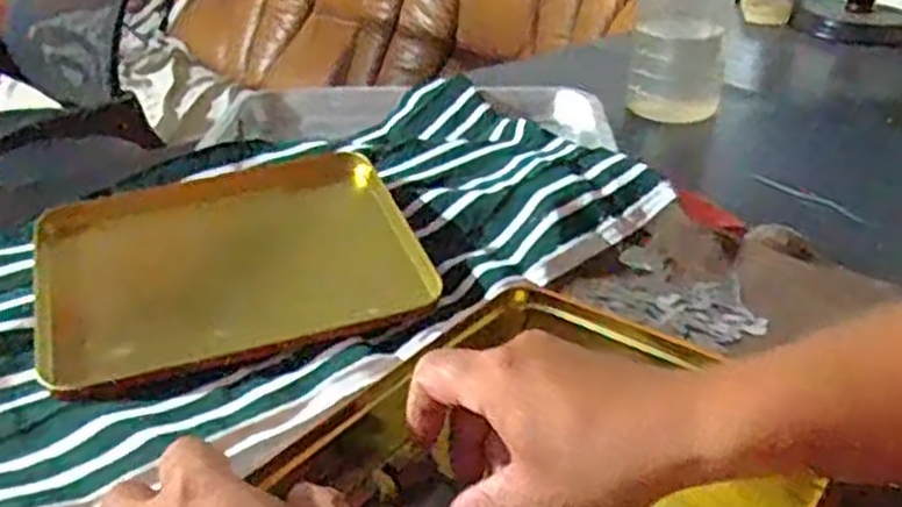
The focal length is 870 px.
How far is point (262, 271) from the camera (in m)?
0.579
